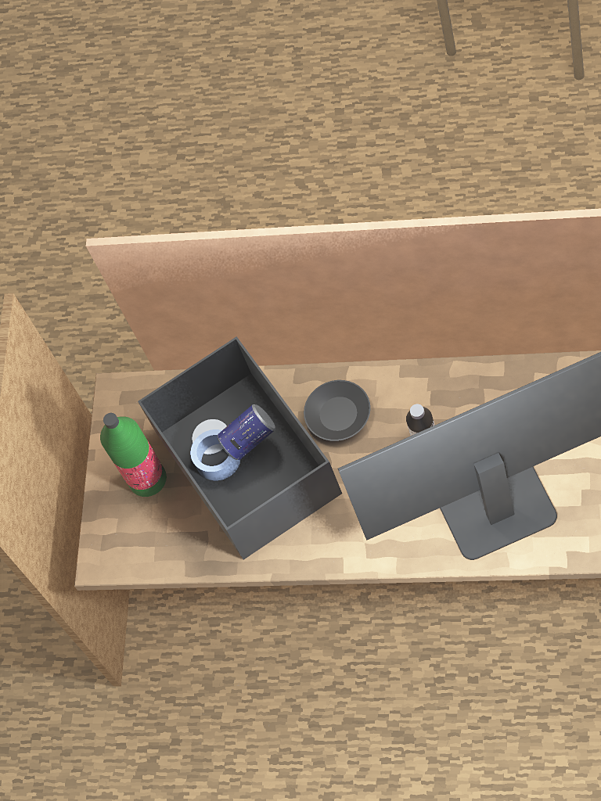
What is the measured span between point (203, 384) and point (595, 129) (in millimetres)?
1620

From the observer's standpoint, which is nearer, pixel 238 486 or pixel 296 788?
pixel 238 486

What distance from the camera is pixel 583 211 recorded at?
4176 mm

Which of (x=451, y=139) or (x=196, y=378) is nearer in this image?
(x=196, y=378)

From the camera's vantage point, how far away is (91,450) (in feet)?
14.079

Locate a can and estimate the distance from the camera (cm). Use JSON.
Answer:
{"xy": [246, 432], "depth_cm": 408.1}

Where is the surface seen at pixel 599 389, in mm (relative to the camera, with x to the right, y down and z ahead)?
(592, -21, 3736)

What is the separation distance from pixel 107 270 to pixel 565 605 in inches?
54.52

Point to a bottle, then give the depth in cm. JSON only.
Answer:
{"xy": [132, 455], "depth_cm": 403.2}

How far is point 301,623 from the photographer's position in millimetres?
4751

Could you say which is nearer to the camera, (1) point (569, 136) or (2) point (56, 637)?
(2) point (56, 637)

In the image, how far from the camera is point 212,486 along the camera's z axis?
4.191m

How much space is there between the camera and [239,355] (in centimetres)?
421.2

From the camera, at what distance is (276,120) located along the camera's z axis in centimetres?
544.8

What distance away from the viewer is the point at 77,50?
5.696m

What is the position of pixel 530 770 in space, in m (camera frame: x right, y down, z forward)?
(0.545, 0.877, 4.482)

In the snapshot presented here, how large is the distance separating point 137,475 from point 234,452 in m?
0.218

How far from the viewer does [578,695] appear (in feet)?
14.895

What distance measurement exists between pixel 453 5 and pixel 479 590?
1.818 metres
